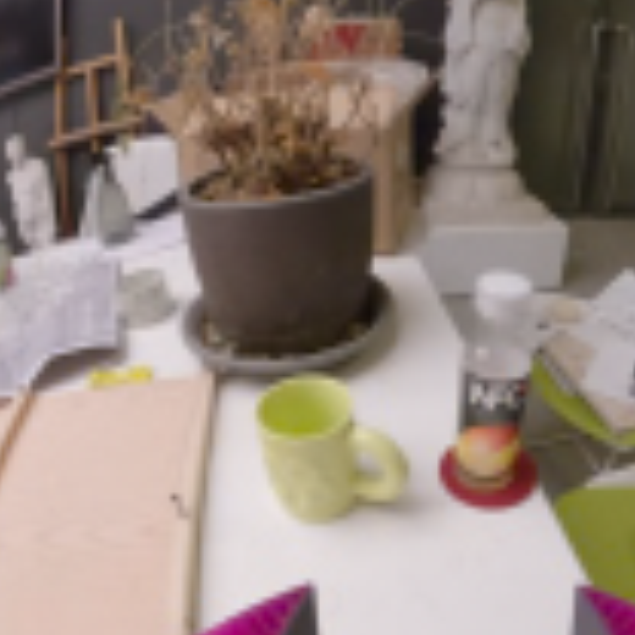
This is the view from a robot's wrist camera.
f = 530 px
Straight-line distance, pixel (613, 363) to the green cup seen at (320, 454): 857 mm.
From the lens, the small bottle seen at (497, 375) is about 365 mm away.
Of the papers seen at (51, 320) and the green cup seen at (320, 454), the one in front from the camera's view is the green cup.
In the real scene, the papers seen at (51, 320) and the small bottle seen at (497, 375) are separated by 720 mm, point to point.
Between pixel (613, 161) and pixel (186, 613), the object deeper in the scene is pixel (613, 161).
